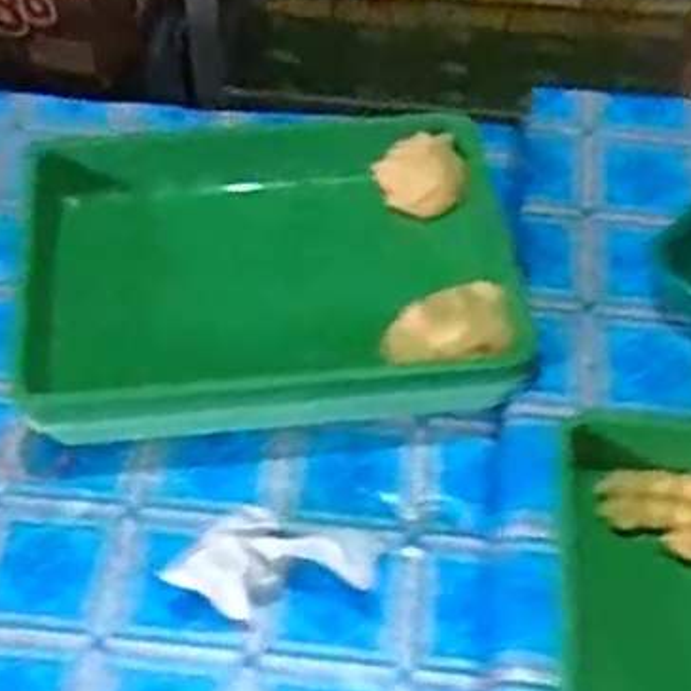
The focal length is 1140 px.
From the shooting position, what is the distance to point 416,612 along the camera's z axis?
722 millimetres

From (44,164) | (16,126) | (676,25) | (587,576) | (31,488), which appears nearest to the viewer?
(587,576)

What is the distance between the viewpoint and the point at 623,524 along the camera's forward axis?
0.693 m

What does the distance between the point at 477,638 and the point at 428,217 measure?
358mm

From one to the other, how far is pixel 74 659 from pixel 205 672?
8.1 centimetres

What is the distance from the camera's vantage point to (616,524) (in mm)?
698

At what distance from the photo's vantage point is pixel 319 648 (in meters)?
0.686

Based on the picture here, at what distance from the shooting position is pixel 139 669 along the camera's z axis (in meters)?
0.682

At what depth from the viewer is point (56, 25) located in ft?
4.635

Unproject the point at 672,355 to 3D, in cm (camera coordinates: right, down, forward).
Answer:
(22.7, 0.7, 79.4)

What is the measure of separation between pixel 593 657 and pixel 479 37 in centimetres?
119.5

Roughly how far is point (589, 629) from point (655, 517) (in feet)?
0.263

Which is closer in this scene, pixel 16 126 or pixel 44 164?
pixel 44 164

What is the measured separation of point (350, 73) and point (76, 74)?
442mm

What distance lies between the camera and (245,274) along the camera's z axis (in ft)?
3.028

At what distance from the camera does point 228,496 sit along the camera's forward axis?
78.3cm

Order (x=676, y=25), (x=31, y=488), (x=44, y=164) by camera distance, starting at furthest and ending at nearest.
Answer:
(x=676, y=25) > (x=44, y=164) > (x=31, y=488)

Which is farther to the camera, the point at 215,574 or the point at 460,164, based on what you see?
the point at 460,164

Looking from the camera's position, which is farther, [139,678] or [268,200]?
[268,200]

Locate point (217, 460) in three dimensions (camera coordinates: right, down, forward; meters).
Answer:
(-0.089, 0.080, 0.793)

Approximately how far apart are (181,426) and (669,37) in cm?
107.1

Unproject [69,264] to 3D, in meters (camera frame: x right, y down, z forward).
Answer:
(-0.213, -0.062, 0.888)

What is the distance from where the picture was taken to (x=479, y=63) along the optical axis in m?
1.701
